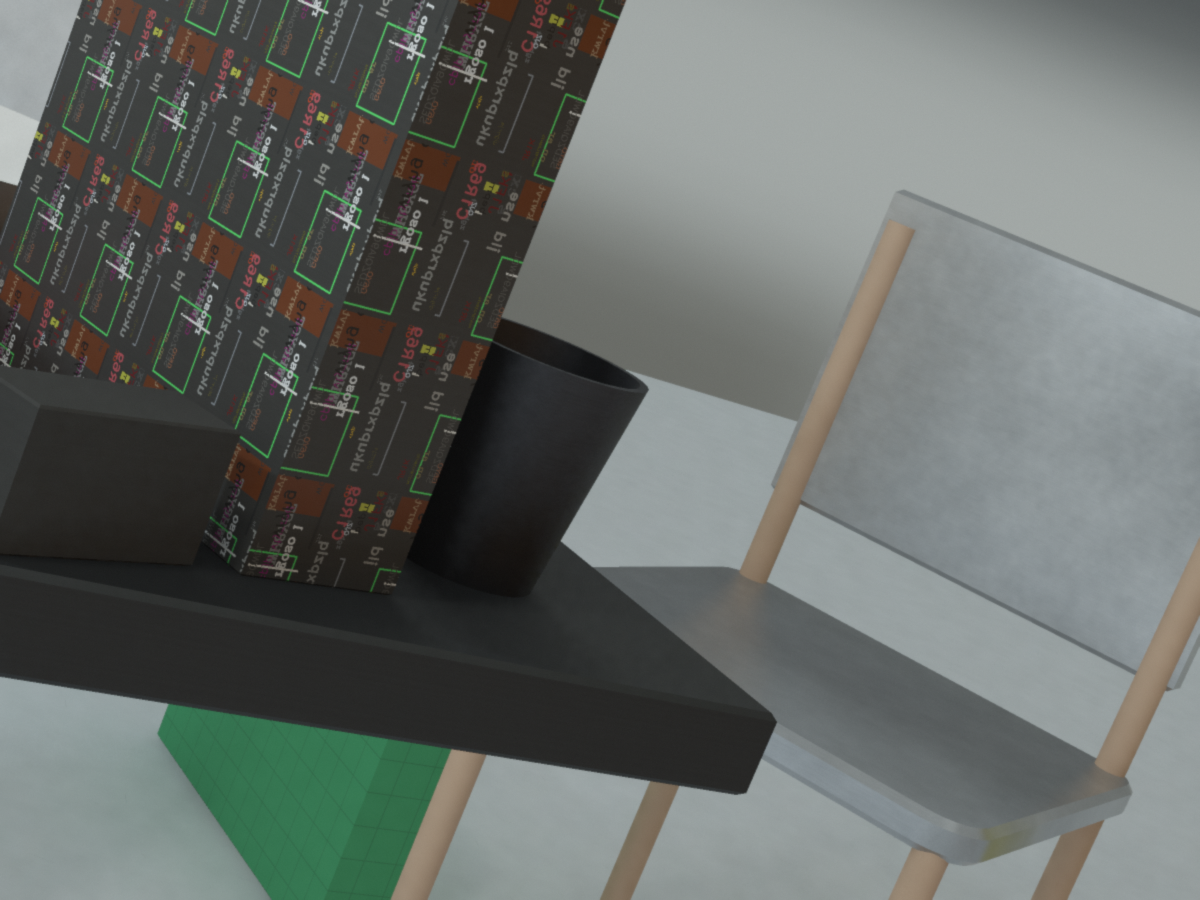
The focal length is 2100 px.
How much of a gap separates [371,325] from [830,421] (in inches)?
54.79

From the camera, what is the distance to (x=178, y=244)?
2.114ft

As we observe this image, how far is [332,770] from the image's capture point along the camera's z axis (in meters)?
1.97

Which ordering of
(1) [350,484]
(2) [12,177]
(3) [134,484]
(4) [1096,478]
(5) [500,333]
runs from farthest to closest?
(4) [1096,478] > (2) [12,177] > (5) [500,333] > (1) [350,484] > (3) [134,484]

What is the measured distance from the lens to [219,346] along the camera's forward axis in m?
0.62

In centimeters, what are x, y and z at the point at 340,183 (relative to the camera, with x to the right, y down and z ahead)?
(-7.3, -7.5, 59.1)

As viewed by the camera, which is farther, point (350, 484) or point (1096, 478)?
point (1096, 478)

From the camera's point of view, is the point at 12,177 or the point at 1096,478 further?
the point at 1096,478

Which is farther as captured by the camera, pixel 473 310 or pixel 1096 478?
pixel 1096 478

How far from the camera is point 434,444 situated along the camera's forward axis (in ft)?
2.04

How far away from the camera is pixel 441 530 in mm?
676

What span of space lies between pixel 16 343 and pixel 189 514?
0.16 meters

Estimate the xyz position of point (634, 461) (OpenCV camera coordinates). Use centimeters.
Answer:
(8.3, 2.8, 503.7)

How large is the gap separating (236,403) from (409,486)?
56 millimetres

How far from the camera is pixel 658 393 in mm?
6285

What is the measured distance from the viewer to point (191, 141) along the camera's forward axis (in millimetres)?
648

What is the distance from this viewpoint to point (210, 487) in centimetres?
58.0

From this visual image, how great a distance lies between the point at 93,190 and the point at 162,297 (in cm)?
6.2

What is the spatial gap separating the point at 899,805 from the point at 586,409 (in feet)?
2.91

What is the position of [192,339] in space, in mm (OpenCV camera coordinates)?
(-123, -33, 631)

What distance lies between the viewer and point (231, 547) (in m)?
0.60

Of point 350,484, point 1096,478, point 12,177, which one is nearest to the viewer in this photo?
point 350,484

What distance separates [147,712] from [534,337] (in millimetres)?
1725
